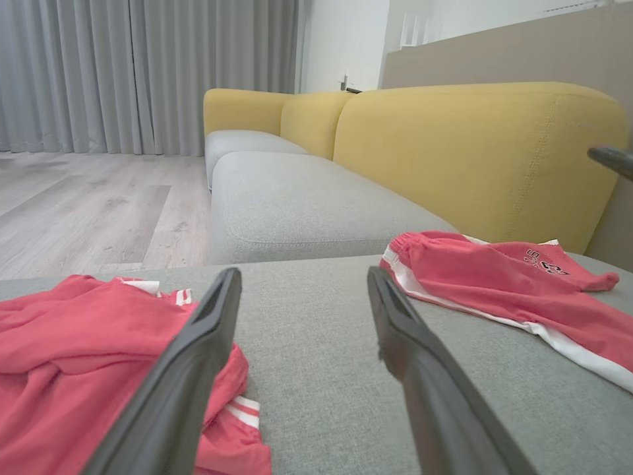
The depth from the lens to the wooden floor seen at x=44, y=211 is fifty-nine inches.
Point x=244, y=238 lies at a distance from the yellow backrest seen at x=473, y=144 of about twenty-four inches.
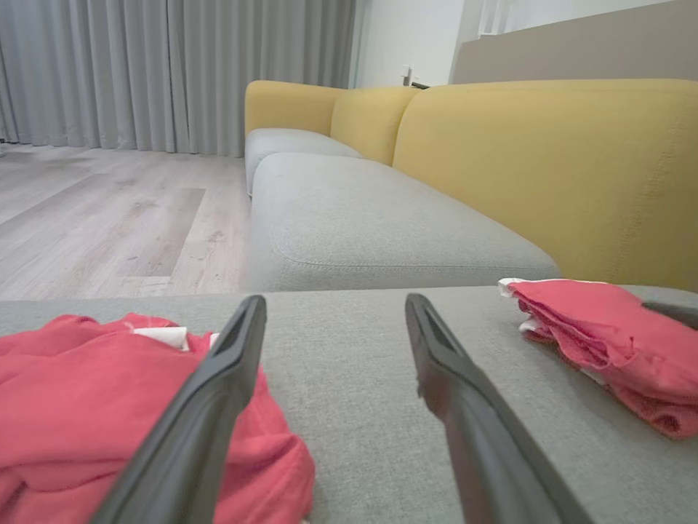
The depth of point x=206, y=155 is one hundred twenty-five inches.
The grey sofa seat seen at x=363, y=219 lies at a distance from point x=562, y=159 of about eighteen inches.
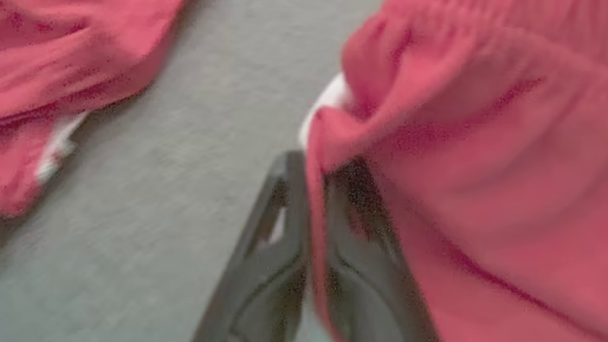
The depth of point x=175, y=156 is seven inches.
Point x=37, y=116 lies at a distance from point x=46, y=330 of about three inches.
